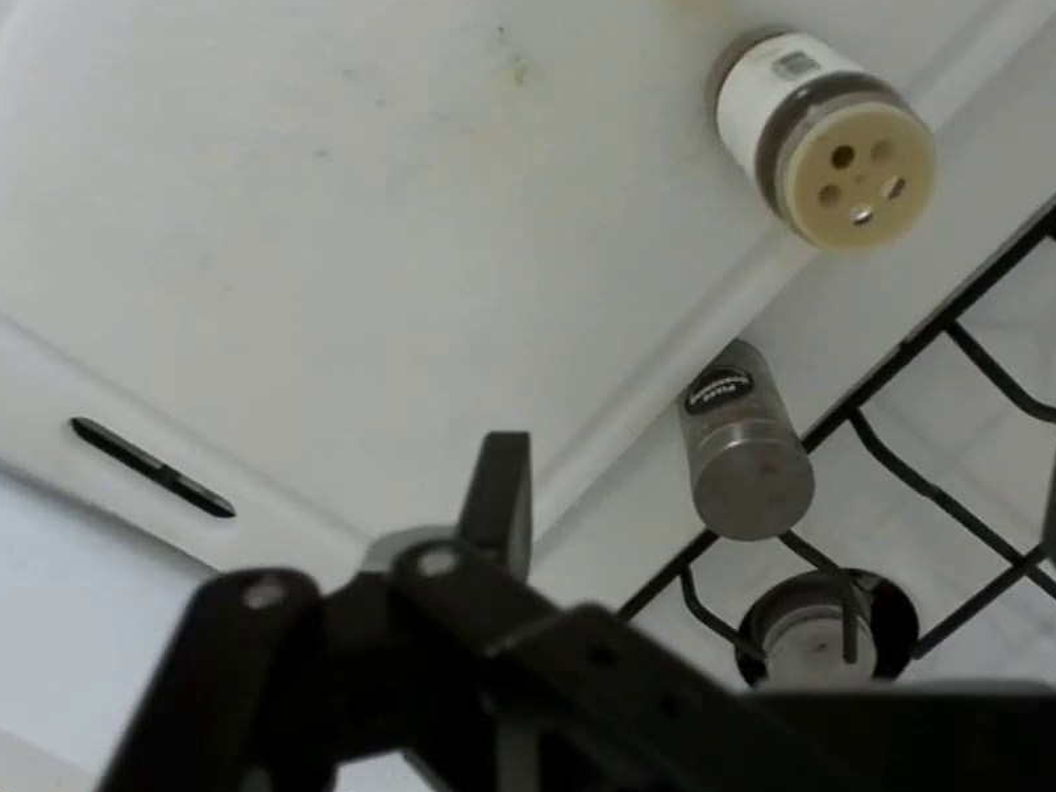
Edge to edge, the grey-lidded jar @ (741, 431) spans 0.040 m.
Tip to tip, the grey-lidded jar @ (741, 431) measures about 0.073 m.
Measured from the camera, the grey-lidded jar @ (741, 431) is 0.352 m away.
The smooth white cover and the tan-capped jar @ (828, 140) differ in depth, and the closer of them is the tan-capped jar.
